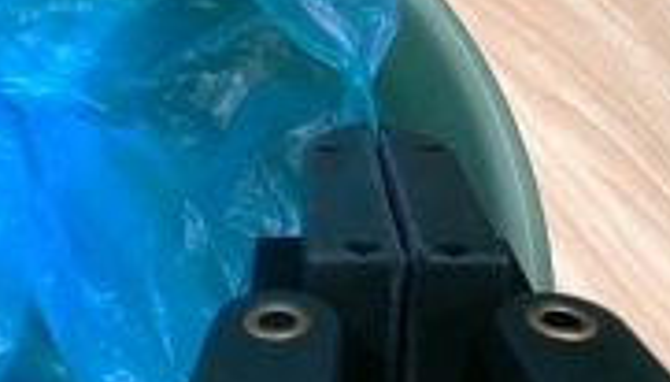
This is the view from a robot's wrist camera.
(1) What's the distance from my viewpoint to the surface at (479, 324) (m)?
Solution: Approx. 0.082 meters.
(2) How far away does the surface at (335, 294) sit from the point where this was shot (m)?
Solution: Approx. 0.081 meters.
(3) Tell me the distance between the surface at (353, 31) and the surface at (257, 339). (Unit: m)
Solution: Approx. 0.079 meters.
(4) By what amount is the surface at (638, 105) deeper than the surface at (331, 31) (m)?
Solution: Approx. 0.267 meters.
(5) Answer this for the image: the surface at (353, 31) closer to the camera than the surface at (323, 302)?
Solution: No.
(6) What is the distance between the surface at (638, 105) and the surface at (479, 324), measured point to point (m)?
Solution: Approx. 0.358 meters.
